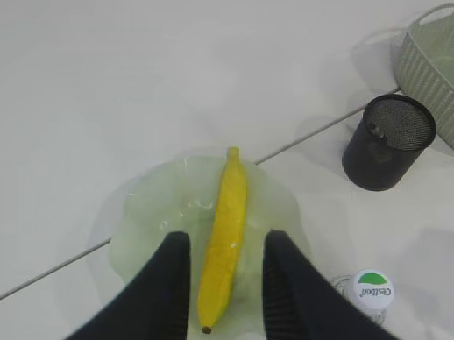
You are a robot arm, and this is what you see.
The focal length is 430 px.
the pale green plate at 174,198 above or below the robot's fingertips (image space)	above
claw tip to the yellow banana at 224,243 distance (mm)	381
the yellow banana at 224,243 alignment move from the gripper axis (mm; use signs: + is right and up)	2, -205
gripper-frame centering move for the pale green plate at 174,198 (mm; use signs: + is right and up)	-59, -176
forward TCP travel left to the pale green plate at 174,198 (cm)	37
